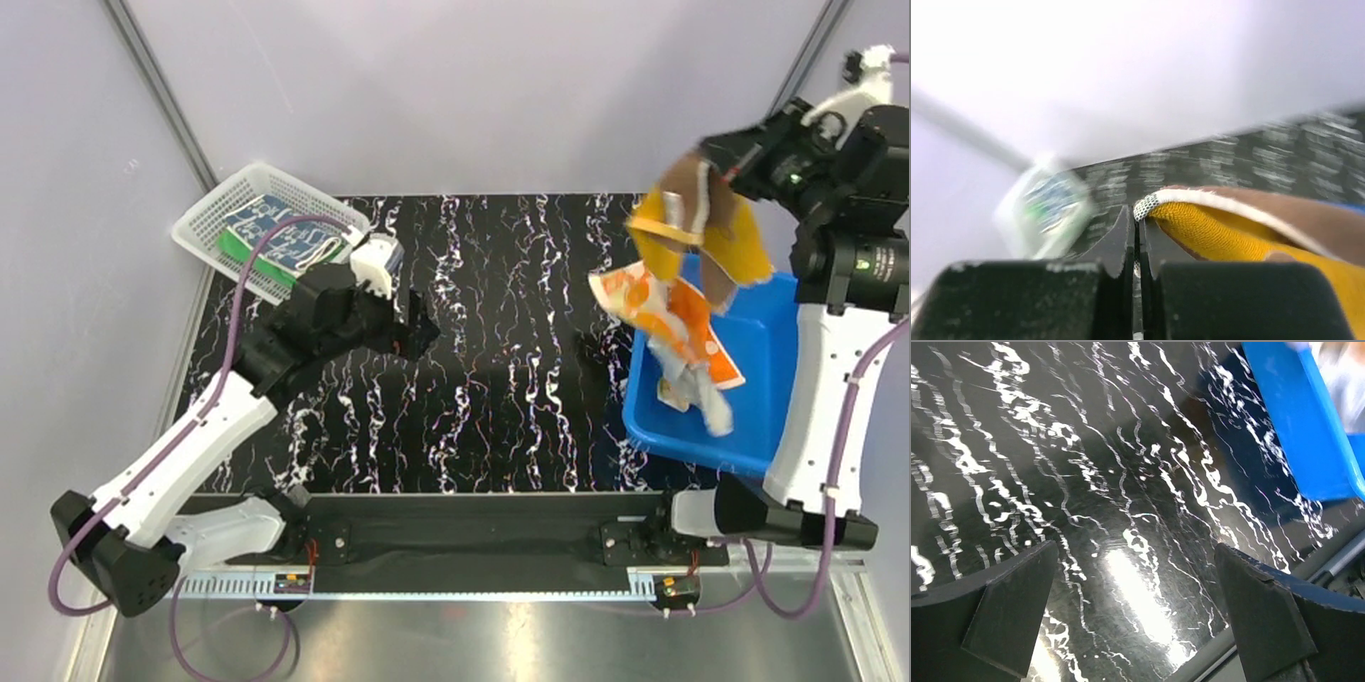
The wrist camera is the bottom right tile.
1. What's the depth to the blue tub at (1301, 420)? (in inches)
Depth: 16.6 inches.
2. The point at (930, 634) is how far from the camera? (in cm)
Roughly 6.0 centimetres from the viewpoint.
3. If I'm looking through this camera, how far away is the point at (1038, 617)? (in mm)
Roughly 124 millimetres.
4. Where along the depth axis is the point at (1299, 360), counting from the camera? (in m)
Around 0.386 metres.
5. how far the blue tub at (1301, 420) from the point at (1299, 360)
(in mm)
The distance is about 85 millimetres.
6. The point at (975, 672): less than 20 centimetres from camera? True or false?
true
